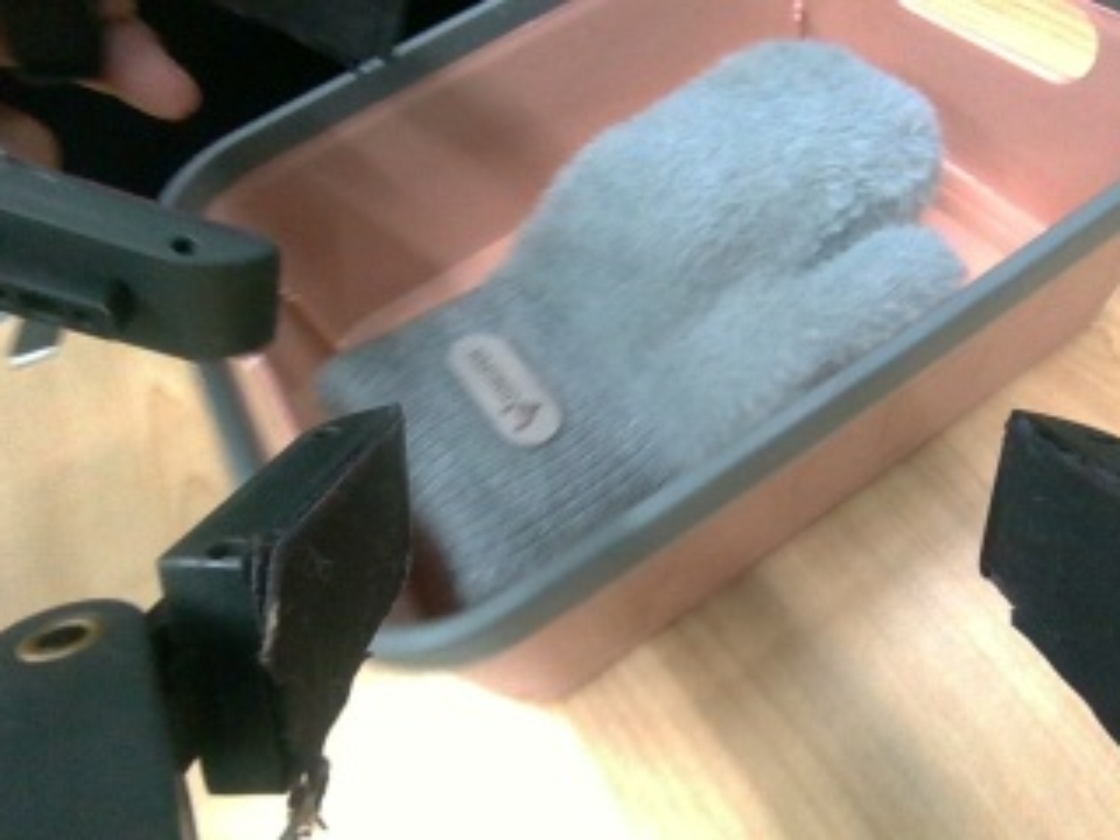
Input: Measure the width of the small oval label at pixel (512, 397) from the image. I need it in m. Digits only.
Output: 0.016
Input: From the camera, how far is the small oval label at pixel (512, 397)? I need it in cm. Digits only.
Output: 19.0
